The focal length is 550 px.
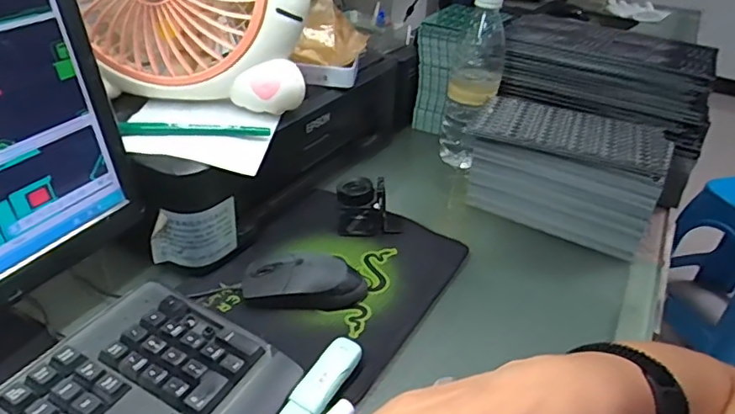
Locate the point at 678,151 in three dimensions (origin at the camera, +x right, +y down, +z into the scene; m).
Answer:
(0.352, -0.063, 0.625)

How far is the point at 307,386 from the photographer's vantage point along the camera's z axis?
41.5 cm

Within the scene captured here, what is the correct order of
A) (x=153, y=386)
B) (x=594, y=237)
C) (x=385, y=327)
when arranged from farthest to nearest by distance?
(x=594, y=237), (x=385, y=327), (x=153, y=386)

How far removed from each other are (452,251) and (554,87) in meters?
0.252

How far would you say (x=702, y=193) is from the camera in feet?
4.132

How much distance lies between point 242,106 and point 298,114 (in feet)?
0.193

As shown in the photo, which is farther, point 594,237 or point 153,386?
point 594,237

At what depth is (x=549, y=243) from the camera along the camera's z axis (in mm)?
622

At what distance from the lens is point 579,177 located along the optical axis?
0.563m

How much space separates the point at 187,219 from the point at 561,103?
1.506 feet

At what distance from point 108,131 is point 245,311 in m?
0.190

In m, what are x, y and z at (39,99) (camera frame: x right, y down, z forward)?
(-0.390, -0.128, 0.657)

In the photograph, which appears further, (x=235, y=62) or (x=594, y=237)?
(x=594, y=237)

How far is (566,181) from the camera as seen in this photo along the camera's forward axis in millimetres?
574

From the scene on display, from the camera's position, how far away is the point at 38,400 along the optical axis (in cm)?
36.3

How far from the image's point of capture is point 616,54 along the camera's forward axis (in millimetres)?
639

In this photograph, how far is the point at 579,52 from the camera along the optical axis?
641 mm

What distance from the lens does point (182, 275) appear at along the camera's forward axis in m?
0.532

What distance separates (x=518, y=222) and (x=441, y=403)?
43.6cm

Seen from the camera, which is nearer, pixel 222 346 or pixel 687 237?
pixel 222 346

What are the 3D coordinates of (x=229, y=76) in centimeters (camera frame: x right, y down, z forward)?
(-13.4, -12.7, 53.7)

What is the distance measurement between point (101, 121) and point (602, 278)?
518 millimetres

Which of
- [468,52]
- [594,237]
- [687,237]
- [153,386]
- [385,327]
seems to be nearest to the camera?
[153,386]
